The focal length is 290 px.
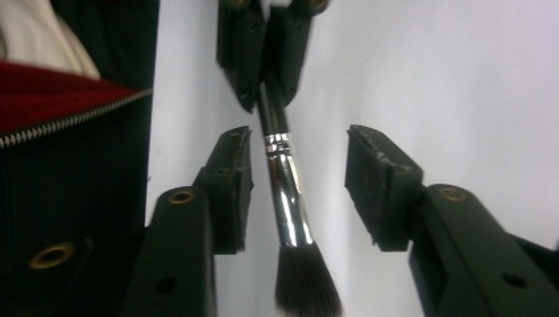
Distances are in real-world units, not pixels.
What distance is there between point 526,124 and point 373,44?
109mm

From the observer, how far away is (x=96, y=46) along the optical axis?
0.23 metres

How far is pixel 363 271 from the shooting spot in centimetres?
18.1

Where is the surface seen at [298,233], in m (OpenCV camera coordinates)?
(0.006, 0.025, 0.094)

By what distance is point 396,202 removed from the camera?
0.07 meters

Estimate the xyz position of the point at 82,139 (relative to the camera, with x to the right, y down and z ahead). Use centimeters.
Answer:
(-12.7, -1.2, 18.4)

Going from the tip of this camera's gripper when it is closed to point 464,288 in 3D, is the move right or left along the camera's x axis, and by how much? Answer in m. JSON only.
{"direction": "right", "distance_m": 0.023}

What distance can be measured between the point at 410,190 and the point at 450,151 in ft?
0.45

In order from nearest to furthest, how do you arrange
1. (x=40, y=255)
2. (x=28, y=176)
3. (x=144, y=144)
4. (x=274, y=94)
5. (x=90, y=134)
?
(x=40, y=255) → (x=274, y=94) → (x=28, y=176) → (x=90, y=134) → (x=144, y=144)

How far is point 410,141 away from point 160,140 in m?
0.17

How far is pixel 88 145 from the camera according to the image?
0.614ft

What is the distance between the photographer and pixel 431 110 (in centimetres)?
18.8

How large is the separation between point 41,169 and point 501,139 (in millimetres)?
282

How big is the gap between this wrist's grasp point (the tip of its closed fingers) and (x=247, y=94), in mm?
40

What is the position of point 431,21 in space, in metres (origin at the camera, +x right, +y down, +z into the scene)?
(0.104, -0.093, 0.194)

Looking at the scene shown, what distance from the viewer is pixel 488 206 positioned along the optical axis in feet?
0.58

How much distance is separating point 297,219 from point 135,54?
0.660 ft

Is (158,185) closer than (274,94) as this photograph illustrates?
No

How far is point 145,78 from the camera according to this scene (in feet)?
0.72

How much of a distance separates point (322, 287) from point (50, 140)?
0.588 ft

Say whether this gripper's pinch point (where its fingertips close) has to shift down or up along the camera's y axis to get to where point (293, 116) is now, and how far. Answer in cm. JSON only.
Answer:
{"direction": "up", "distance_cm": 3.5}

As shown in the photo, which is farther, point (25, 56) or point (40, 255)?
point (25, 56)

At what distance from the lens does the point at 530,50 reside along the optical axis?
0.18 meters

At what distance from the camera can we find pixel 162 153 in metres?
0.20

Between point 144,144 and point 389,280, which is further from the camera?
point 144,144

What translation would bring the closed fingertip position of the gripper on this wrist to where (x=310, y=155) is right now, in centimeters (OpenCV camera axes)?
(1.2, -0.9, 8.1)

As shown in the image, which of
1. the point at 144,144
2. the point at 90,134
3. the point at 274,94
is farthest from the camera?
the point at 144,144
